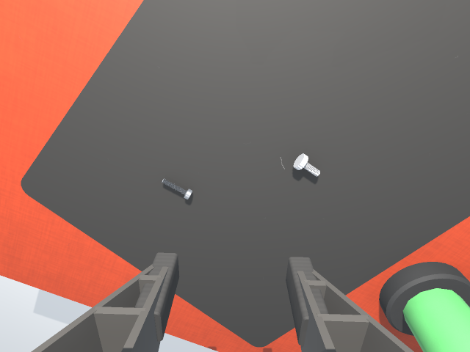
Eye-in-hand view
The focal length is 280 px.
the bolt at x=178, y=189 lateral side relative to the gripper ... left
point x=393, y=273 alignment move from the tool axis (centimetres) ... 16.7 to the right; 14.4 down
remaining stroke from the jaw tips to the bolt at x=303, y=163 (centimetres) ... 14.0
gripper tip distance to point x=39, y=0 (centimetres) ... 23.9
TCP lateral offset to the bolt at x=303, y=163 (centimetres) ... 5.6 to the right
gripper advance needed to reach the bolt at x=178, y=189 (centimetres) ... 15.0
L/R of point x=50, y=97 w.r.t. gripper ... left
